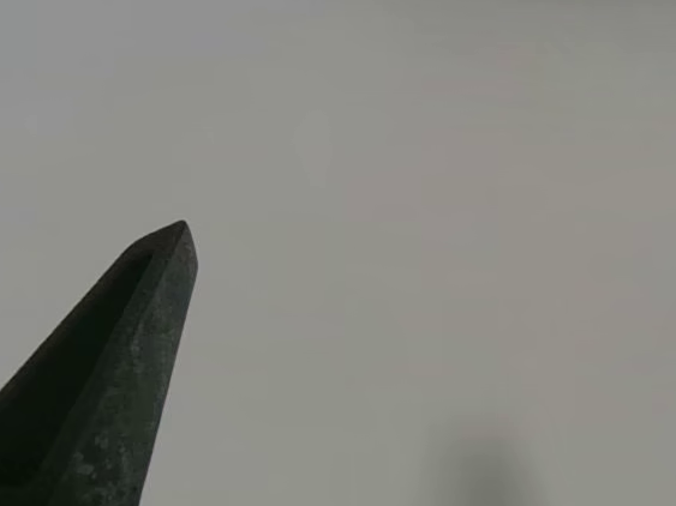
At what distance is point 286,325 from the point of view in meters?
0.236

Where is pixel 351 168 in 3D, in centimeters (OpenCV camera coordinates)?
(0.6, -3.1, 29.1)

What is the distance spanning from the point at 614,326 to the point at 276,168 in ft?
0.450

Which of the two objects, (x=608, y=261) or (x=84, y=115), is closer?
(x=608, y=261)

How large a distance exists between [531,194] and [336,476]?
128 millimetres

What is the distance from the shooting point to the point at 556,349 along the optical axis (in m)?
0.219

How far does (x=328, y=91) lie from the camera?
13.04 inches

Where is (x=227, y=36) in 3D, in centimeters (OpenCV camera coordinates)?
(-5.1, -10.1, 37.3)

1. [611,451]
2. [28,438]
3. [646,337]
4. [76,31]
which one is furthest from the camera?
[76,31]

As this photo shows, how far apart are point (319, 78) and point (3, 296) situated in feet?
0.515

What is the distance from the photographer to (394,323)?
0.762 ft

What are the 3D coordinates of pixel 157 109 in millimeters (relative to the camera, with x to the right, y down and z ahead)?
(-73, -59, 331)

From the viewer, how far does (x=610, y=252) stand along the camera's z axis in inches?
9.70

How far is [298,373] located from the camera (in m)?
0.222

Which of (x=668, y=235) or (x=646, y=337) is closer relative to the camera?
(x=646, y=337)

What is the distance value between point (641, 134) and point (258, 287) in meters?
0.159

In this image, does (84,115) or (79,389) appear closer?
(79,389)

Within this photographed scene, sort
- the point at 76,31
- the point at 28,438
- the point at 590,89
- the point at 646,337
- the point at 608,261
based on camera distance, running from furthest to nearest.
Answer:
1. the point at 76,31
2. the point at 590,89
3. the point at 608,261
4. the point at 646,337
5. the point at 28,438

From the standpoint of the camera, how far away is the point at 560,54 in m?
0.339

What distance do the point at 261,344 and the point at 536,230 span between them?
99mm

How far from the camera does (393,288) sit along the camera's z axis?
243 millimetres

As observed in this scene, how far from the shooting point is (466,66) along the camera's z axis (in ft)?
1.109

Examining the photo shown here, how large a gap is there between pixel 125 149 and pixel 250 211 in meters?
0.067
